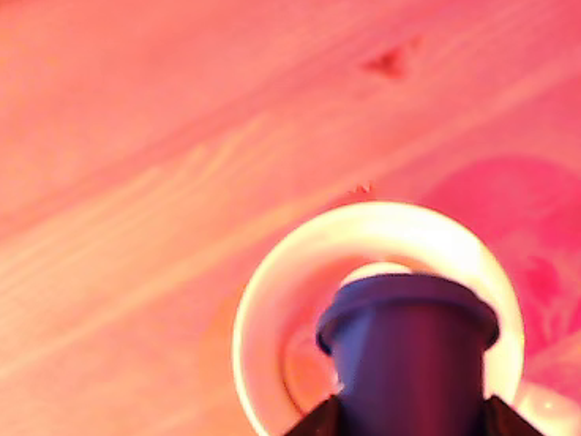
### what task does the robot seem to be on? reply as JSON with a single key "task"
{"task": "moving a dark capsule into or out of a cup"}

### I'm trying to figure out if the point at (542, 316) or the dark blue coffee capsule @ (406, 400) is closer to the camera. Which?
dark blue coffee capsule @ (406, 400)

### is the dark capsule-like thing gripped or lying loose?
gripped

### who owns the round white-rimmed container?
can't tell from the photo

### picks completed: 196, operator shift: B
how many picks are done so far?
196 picks have been completed.

